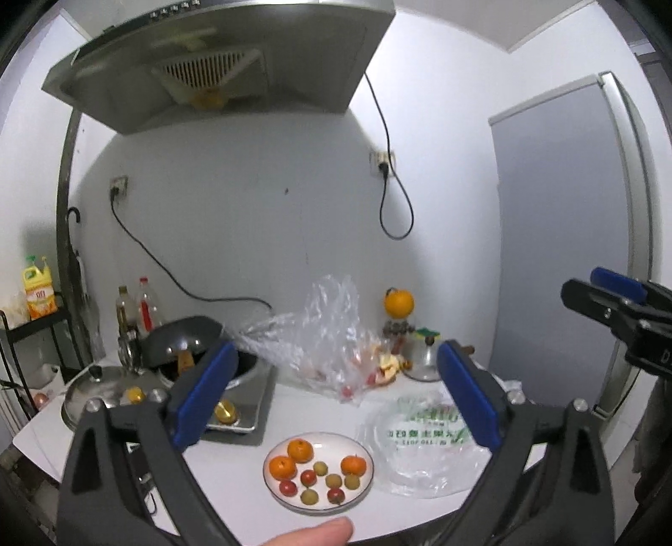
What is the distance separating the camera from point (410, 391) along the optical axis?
1.915 ft

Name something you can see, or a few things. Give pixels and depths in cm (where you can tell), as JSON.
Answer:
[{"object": "plate", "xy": [364, 484], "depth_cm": 29.5}, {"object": "white table", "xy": [251, 497]}]

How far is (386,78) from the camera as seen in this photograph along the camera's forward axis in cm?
80.7

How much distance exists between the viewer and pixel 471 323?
980 mm

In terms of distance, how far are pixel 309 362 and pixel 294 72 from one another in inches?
31.18

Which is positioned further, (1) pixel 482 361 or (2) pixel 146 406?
(1) pixel 482 361

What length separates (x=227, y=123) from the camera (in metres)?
0.742

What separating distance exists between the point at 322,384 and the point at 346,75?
31.85 inches

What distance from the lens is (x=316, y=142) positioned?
2.631 ft

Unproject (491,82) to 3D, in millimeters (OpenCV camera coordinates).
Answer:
(807, -981, 884)

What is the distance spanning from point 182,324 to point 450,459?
2.232ft

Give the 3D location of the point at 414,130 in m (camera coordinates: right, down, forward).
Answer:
(0.301, -0.545, 0.851)

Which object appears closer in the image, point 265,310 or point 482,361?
point 265,310

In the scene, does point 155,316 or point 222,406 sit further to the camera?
point 155,316

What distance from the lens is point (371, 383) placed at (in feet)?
1.973

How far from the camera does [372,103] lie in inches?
32.05

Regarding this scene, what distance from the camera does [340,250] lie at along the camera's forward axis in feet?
2.810

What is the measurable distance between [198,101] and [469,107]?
1.082 m
